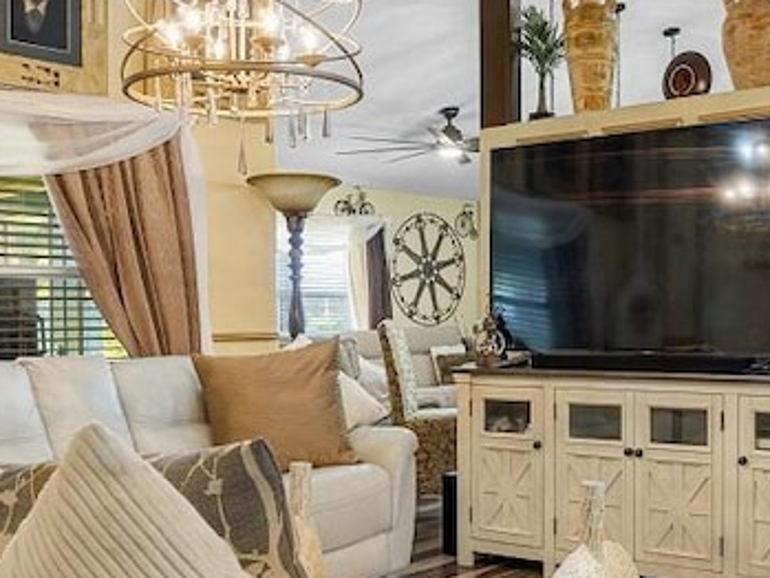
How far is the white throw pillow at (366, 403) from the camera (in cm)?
449.2
